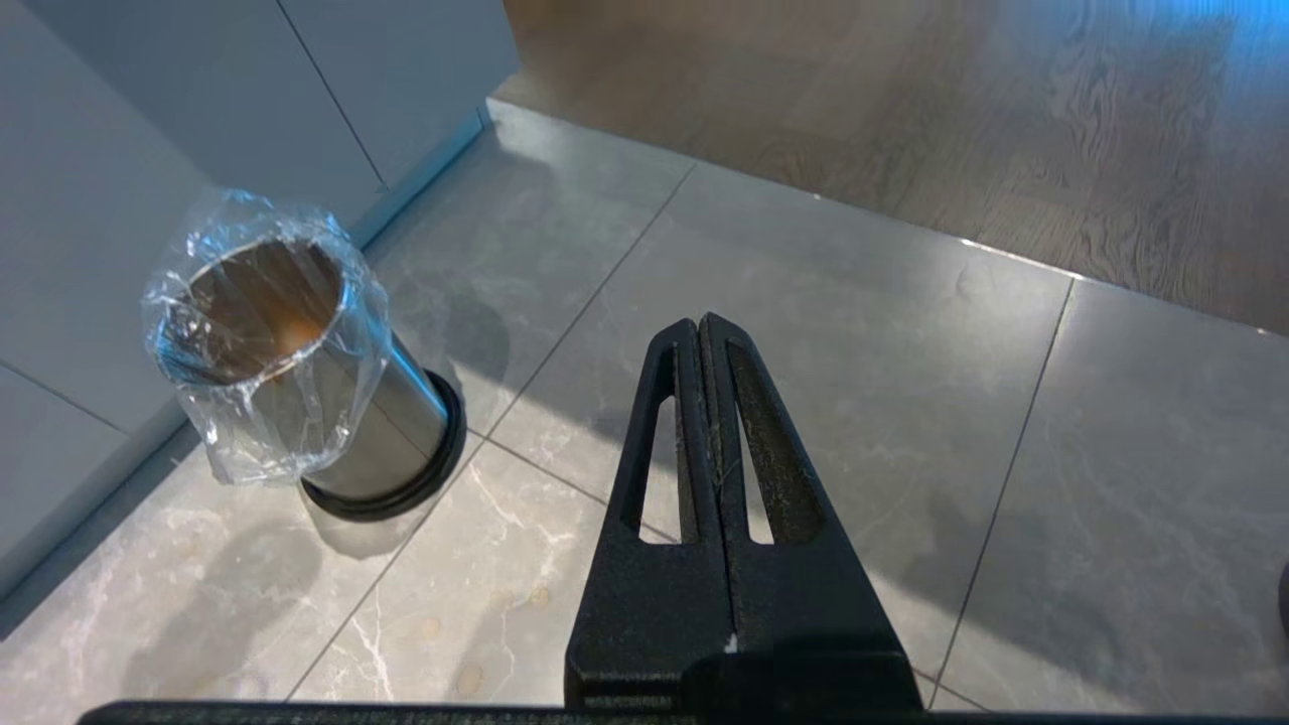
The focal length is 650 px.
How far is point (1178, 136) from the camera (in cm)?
98.3
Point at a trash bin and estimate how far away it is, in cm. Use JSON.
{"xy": [310, 399], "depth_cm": 59.3}
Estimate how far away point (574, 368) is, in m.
0.875
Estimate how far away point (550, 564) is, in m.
0.740
